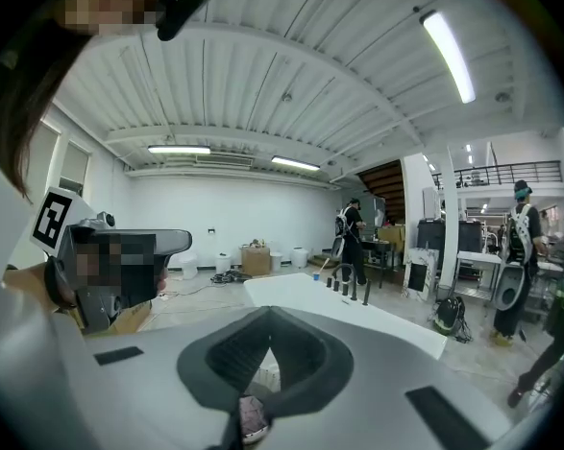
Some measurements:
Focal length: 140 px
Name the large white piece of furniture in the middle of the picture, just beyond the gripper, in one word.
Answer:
table
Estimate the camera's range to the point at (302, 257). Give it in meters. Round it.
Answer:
From the lens, the point at (302, 257) is about 3.9 m away.
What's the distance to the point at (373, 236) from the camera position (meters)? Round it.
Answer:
The z-distance from the camera to the point at (373, 236) is 3.0 m.
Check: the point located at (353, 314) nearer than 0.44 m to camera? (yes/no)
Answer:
No
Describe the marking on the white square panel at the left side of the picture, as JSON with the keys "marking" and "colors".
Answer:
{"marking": "square fiducial-style tag pattern", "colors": ["black", "white"]}
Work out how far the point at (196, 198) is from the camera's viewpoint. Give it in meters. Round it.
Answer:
By my estimate, the point at (196, 198) is 3.3 m from the camera.
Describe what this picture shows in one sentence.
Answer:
A fisheye view from a gripper shows a bright white workshop with a white table holding several dark upright objects, people wearing backpack-like gear, and assorted equipment around the room.
